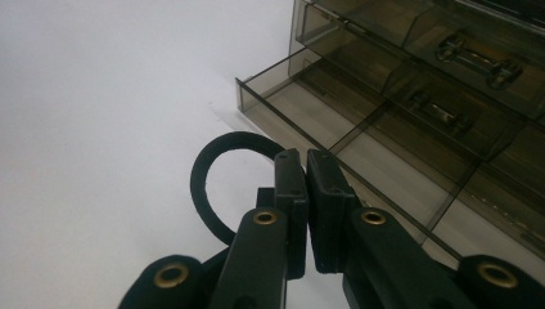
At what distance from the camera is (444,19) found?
0.424ft

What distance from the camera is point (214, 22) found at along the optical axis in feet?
0.912

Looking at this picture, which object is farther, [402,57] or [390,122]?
[390,122]

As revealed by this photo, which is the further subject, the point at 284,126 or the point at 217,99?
the point at 217,99

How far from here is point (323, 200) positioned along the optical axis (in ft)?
0.226

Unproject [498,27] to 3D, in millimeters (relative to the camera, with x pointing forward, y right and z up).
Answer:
(116, 95, 54)

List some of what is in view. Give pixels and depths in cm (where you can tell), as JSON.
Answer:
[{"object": "open bottom drawer", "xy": [334, 129], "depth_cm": 20.4}, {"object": "plain matte black rubber ring", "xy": [215, 187]}]

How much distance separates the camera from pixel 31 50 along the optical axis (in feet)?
0.771

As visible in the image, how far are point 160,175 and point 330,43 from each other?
14.0 centimetres

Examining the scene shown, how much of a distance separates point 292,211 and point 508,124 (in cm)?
12.9

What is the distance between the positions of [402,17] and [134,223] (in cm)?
18.2

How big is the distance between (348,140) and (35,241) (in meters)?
0.191

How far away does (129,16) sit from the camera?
275 mm

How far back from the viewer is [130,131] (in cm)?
19.3

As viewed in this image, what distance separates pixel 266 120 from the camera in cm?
18.5

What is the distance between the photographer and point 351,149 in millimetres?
192

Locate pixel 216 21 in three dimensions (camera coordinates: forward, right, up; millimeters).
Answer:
(280, -55, 135)

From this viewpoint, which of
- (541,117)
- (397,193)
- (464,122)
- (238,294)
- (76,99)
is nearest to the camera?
(238,294)
